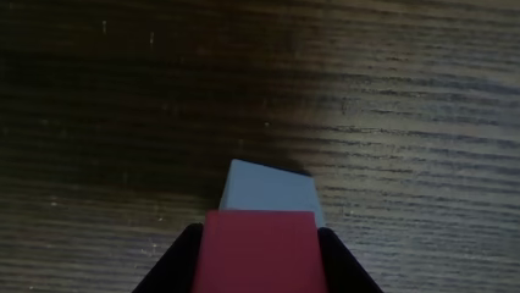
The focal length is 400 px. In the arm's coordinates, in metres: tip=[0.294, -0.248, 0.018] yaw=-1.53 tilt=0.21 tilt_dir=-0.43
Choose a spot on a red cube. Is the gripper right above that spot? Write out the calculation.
Red cube: at (259, 281)
Going straight down, the gripper lands at: (253, 194)
Error right in the image: about 0.000 m
Error up in the image: about 0.009 m, after correcting for the viewing angle (in raw pixels, the point is below the landing spot)
Image right, in the arm's axes = (cos(yaw), sin(yaw)) = (cos(-1.53), sin(-1.53)) = (0.041, -0.999)
Image up, in the arm's axes = (-sin(yaw), cos(yaw)) = (0.999, 0.041)
Move = error right * image right + error up * image up = 0.000 * (0.041, -0.999) + 0.009 * (0.999, 0.041) = (0.009, 0.000) m
Target = tip + move = (0.294, -0.248) + (0.009, 0.000) = (0.303, -0.248) m
Length of the move = sqrt(0.009^2 + 0.000^2) = 0.009 m
Lined up (within 0.02 m)? 0.009 < 0.02, so yes
